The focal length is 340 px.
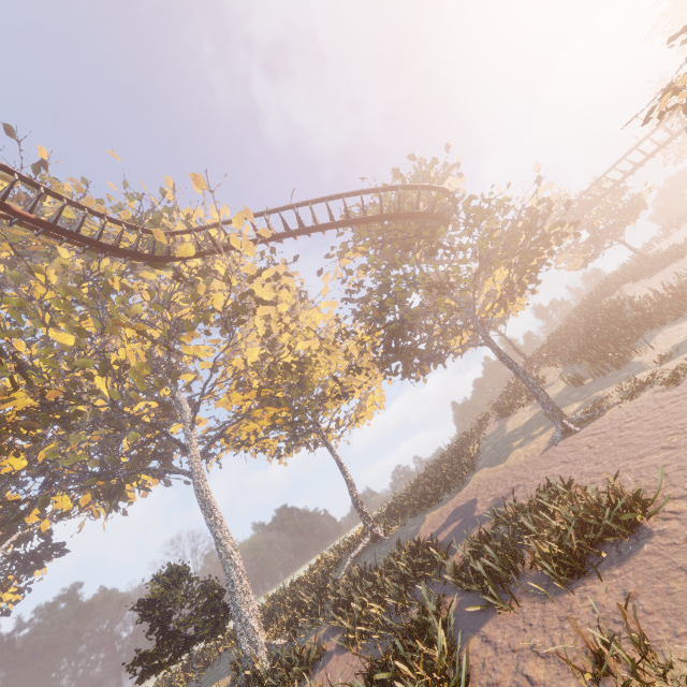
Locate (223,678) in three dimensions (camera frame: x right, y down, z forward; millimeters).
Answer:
(-6517, 18265, 18703)

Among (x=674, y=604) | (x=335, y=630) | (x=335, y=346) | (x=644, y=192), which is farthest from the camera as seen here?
(x=644, y=192)

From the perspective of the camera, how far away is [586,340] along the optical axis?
29.5 meters

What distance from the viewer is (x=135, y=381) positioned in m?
18.3

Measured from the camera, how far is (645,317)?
25016 millimetres

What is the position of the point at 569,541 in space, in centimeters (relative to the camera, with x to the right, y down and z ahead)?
(588, 516, 895)

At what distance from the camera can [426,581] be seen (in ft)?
44.8

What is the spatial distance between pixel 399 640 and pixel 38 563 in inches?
1479

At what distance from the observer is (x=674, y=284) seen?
26.3 metres

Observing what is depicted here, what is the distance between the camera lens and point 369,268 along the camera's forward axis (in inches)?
962

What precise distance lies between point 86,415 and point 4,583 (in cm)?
1934

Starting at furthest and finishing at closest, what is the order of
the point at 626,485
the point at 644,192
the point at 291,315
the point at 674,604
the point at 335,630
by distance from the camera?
the point at 644,192, the point at 291,315, the point at 335,630, the point at 626,485, the point at 674,604

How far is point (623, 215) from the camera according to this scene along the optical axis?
30.6 metres

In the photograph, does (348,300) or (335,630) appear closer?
(335,630)

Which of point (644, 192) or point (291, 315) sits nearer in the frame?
point (291, 315)

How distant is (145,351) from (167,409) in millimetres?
4888

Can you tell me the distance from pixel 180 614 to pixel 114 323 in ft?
50.9

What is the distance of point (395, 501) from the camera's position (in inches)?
1123

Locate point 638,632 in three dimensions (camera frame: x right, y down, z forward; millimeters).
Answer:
(5331, 5234, 6215)

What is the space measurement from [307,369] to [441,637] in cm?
1955

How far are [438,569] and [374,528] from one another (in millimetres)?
12215

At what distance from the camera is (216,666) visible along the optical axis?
21.2m

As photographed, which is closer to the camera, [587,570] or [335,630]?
[587,570]
